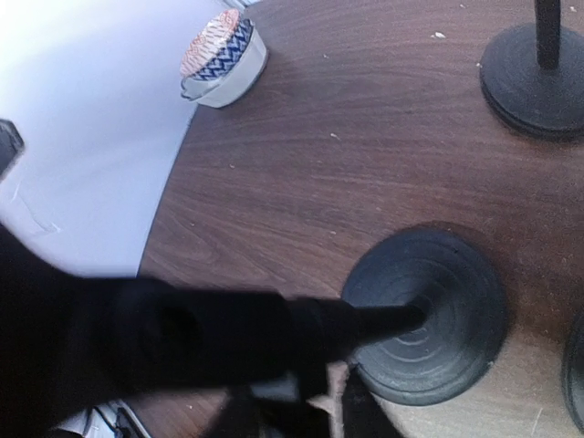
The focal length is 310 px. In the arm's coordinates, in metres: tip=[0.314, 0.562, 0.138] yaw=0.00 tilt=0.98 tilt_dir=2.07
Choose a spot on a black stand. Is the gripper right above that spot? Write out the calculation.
Black stand: pixel (532, 78)
Going straight down, the gripper lands at: (301, 382)
Gap right in the image ~ 0.133 m
Gap up in the image ~ 0.164 m
Image right, in the arm's axes = (cos(yaw), sin(yaw)) = (cos(0.00), sin(0.00)) = (1.000, 0.000)
Image up, in the arm's axes = (-sin(yaw), cos(yaw)) = (0.000, 1.000)
Move = gap right * image right + gap up * image up = 0.133 * (1.000, 0.000) + 0.164 * (0.000, 1.000) = (0.133, 0.164) m
New position = tip + move = (0.314, 0.562) + (0.133, 0.164) = (0.447, 0.726) m
Distance to move = sqrt(0.133**2 + 0.164**2) = 0.211 m
Lined up (within 0.02 m)? 0.211 >= 0.02, so no
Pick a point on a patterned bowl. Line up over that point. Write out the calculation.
Patterned bowl: pixel (217, 47)
Going straight down, the gripper lands at: (301, 382)
Gap right in the image ~ -0.146 m
Gap up in the image ~ 0.336 m
Image right, in the arm's axes = (cos(yaw), sin(yaw)) = (cos(0.00), sin(0.00)) = (1.000, 0.000)
Image up, in the arm's axes = (-sin(yaw), cos(yaw)) = (0.000, 1.000)
Move = gap right * image right + gap up * image up = -0.146 * (1.000, 0.000) + 0.336 * (0.000, 1.000) = (-0.146, 0.336) m
New position = tip + move = (0.314, 0.562) + (-0.146, 0.336) = (0.168, 0.898) m
Distance to move = sqrt((-0.146)**2 + 0.336**2) = 0.366 m
Lined up before moving (within 0.02 m)? 0.366 >= 0.02, so no
